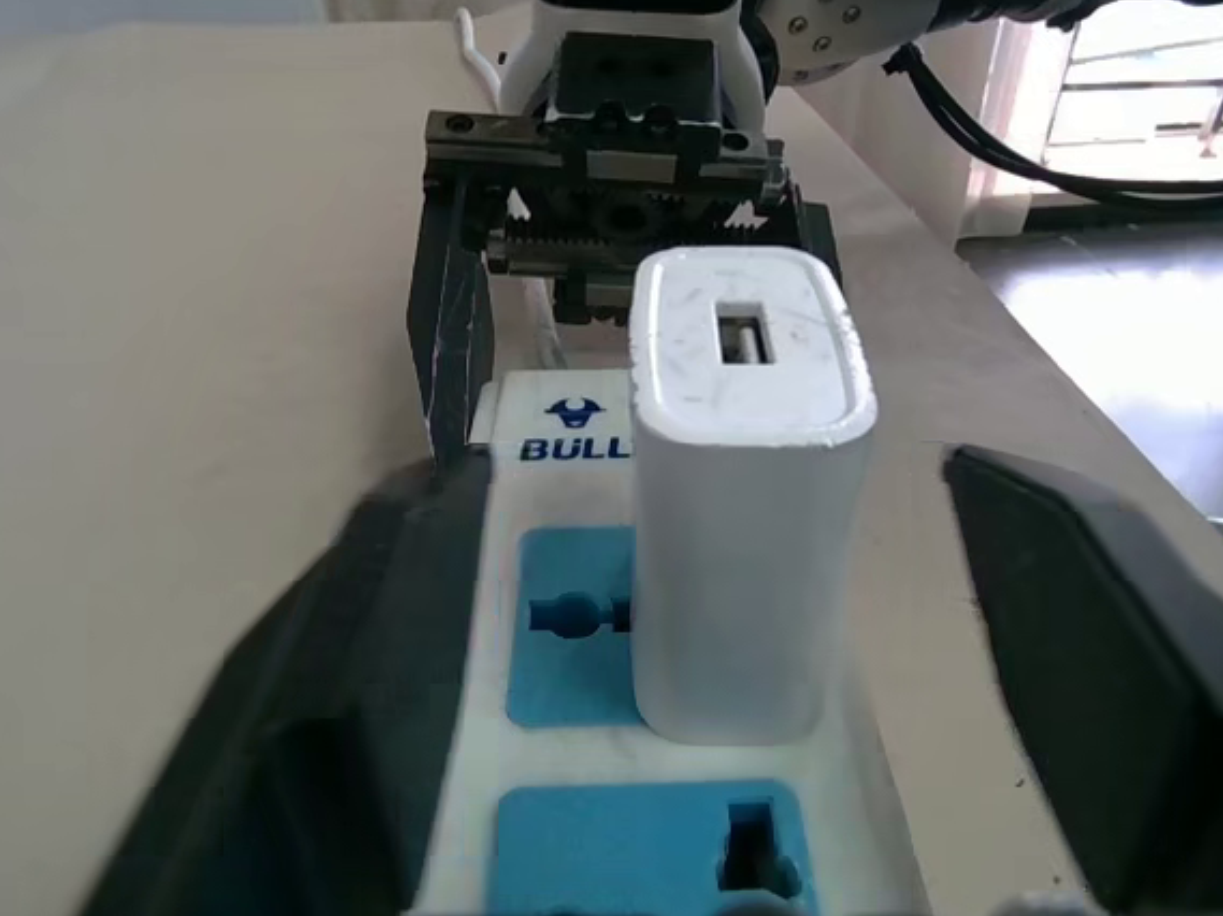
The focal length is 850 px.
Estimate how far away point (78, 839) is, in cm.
12.8
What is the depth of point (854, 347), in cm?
9.4
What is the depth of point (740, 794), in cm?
9.6
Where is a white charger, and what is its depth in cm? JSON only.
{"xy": [744, 493], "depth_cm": 8.1}
